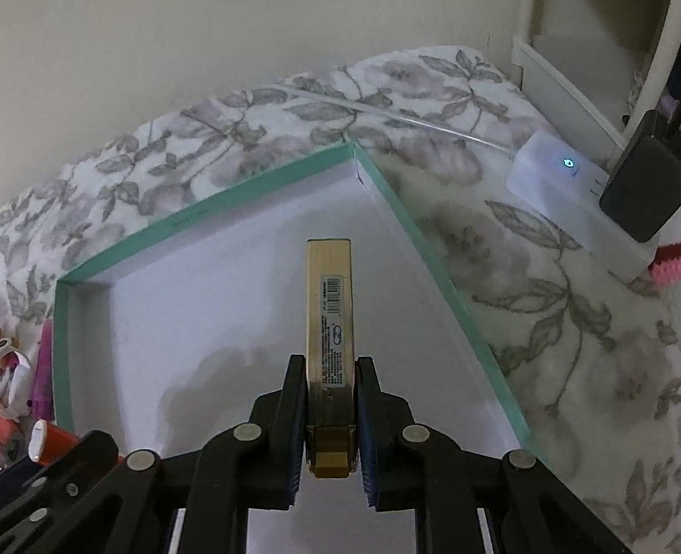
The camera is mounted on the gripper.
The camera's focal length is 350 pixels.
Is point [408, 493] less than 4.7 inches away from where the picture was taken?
yes
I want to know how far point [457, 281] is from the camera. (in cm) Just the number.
19.1
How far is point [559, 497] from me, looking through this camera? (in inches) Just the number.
2.0
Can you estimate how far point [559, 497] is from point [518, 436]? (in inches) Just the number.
3.5
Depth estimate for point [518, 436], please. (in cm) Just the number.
12.9
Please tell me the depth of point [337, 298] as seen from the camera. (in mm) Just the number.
115
